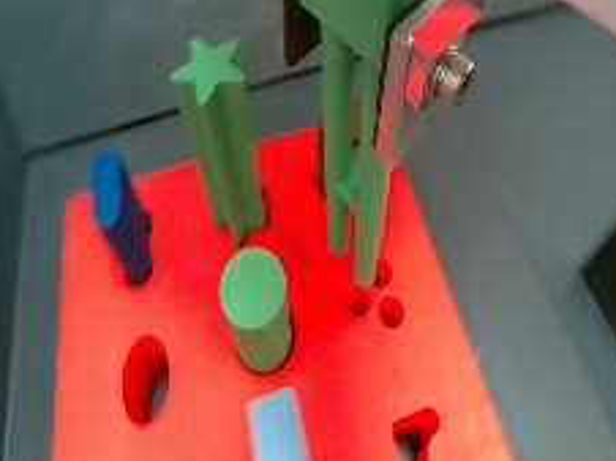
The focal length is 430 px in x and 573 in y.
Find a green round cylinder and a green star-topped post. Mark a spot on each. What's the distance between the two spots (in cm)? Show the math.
Green round cylinder: at (254, 312), depth ≈ 20.4 cm
Green star-topped post: at (219, 137), depth ≈ 21.5 cm
Difference in the image plane ≈ 6.6 cm
Depth difference = 21.5 - 20.4 = 1.1 cm
Straight-line distance = sqrt(difference in the image plane^2 + depth difference^2) = sqrt(6.6^2 + 1.1^2) = 6.7 cm
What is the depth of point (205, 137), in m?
0.223
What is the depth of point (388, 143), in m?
0.136
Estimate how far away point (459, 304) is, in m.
0.311
